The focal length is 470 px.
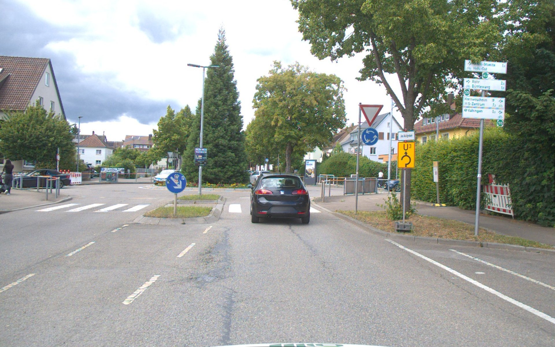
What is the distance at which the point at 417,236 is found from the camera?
34.7 ft

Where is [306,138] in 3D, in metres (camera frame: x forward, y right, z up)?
(57.18, 2.98, 3.81)

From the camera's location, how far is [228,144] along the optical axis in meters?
36.9

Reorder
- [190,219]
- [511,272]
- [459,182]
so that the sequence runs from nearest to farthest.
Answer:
[511,272] < [190,219] < [459,182]

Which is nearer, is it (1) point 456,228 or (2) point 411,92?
(1) point 456,228

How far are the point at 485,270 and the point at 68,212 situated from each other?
13930mm

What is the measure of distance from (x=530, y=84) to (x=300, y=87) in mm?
44405

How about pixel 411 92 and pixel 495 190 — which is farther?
pixel 495 190

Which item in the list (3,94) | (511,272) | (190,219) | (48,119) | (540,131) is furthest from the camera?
(3,94)

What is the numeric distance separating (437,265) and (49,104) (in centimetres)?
5377

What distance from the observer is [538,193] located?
13343 mm

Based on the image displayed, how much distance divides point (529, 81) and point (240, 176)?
26.8 meters

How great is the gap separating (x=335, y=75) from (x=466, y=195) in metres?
47.6

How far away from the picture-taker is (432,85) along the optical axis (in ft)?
52.8

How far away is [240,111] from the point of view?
126ft

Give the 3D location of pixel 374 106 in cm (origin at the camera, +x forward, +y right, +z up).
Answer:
(1611, 319, 211)

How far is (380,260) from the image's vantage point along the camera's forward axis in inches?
319

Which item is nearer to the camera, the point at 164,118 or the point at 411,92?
the point at 411,92

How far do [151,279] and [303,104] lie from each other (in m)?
53.8

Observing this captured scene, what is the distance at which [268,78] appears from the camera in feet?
190

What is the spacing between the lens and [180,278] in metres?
6.66

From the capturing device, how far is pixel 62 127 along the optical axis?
146ft

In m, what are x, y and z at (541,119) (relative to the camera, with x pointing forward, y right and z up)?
(11.46, 6.38, 1.19)
